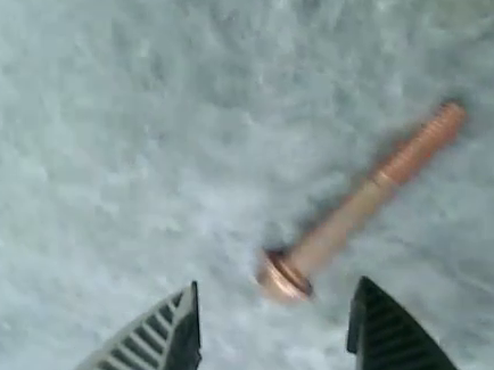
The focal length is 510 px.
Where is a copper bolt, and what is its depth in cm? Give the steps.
Location: (360, 199)
Opposite edges: (264, 290), (459, 131)
Apparent size = sqrt((459 - 264)^2 + (290 - 131)^2) = 252 px
True size ≈ 7.2 cm
Depth = focal length * true size / apparent size = 510 * 7.2 / 252 = 14.6 cm
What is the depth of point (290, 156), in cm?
14.2
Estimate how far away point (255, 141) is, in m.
0.140
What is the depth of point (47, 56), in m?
0.132
